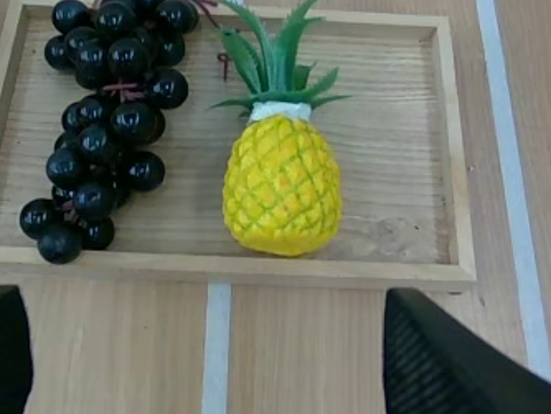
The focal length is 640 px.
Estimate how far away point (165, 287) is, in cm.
33.3
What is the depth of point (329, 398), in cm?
31.5
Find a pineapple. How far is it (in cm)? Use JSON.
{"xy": [282, 205], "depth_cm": 28.7}
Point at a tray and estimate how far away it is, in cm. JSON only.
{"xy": [396, 142], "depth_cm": 36.6}
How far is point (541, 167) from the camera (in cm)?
37.3
